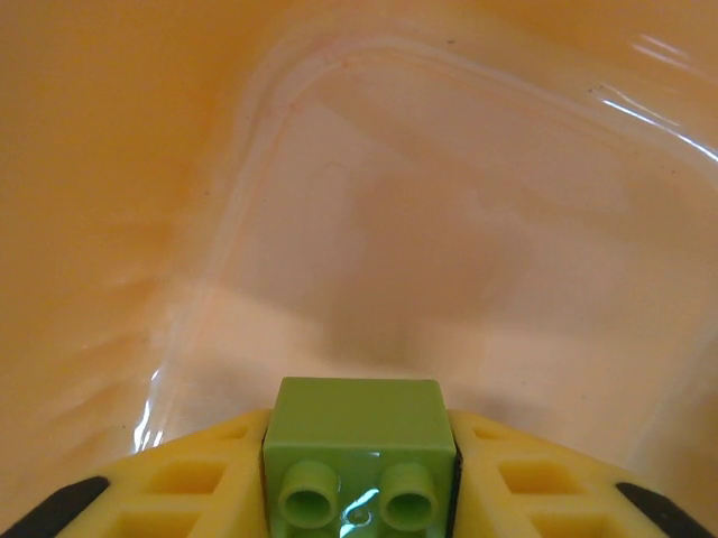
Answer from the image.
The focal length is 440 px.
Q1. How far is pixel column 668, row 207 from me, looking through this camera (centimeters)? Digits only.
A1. 10.2

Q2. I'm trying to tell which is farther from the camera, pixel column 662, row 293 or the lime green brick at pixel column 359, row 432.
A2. pixel column 662, row 293

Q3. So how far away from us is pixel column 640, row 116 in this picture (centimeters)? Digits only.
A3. 9.7

